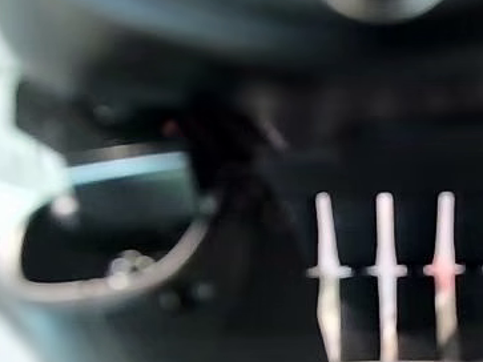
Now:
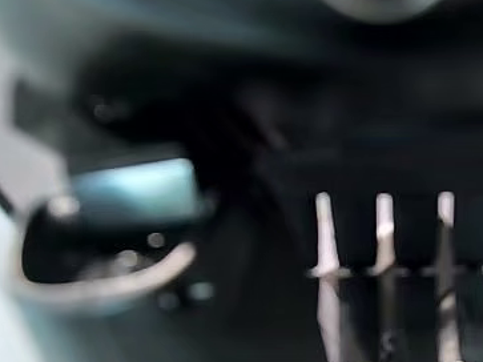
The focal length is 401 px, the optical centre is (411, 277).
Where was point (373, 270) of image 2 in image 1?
moved
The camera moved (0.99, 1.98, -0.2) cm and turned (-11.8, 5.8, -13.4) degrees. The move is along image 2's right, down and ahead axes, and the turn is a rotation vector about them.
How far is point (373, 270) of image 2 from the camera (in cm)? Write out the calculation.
Match in image 1: it moved, so can't triangulate
Depth ≈ 12.4 cm
